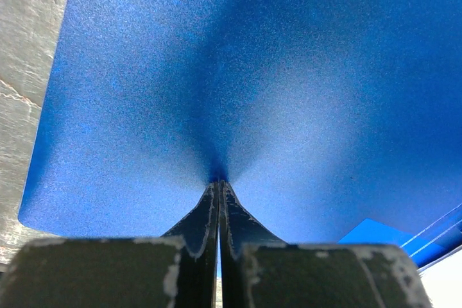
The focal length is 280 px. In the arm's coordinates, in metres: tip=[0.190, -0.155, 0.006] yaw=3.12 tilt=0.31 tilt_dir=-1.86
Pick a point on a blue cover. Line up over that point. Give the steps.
Blue cover: pixel (313, 99)
Spot straight below the gripper: (218, 187)
Error right in the picture ≈ 0.043 m
Error up in the picture ≈ 0.050 m
Picture right, in the arm's axes = (cos(yaw), sin(yaw)) = (cos(3.12), sin(3.12)) = (-1.000, 0.022)
Picture up, in the arm's axes = (-sin(yaw), cos(yaw)) = (-0.022, -1.000)
Move = error right × picture right + error up × picture up = 0.043 × (-1.000, 0.022) + 0.050 × (-0.022, -1.000) = (-0.044, -0.049) m
Goal = tip + move = (0.190, -0.155) + (-0.044, -0.049) = (0.146, -0.204) m
Distance to move = √((-0.044)² + (-0.049)²) = 0.066 m
Lined up before moving (within 0.02 m)? 0.066 ≥ 0.02, so no
